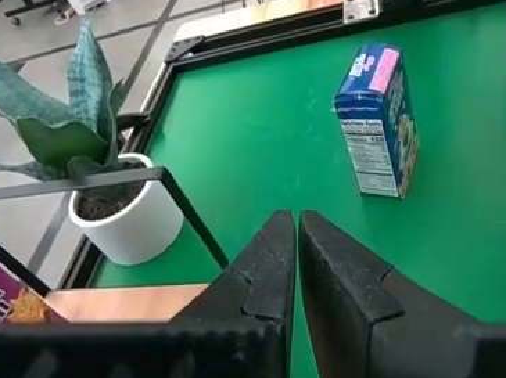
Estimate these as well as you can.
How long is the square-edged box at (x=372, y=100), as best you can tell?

about 5.4in

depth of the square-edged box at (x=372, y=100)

about 13.6in

